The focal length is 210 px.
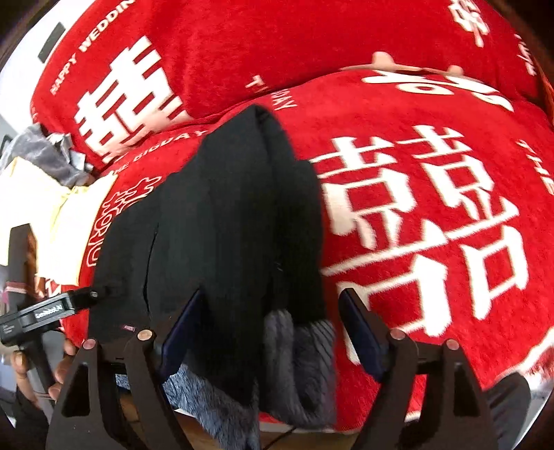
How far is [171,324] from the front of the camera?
0.076 meters

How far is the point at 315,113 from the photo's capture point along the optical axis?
262mm

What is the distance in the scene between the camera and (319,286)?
0.121m

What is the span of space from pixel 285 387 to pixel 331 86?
42.0cm

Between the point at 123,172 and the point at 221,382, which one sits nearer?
the point at 221,382

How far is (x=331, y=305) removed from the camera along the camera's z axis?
5.29 inches

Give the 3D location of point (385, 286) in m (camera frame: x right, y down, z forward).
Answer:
(0.077, 0.034, 0.128)

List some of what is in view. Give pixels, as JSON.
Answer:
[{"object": "pants", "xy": [235, 215]}]

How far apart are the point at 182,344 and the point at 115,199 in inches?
16.15

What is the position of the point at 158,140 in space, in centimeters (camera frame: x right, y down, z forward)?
(-28.5, -23.9, 44.1)

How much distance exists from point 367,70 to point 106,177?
2.122 ft

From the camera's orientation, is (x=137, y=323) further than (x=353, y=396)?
Yes

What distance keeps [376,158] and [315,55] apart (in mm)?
277

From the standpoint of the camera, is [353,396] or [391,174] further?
[391,174]

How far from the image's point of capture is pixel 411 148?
0.568 feet

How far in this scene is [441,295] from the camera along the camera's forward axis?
0.110 meters

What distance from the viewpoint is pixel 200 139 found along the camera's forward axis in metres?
0.412

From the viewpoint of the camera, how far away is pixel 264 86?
0.357 metres
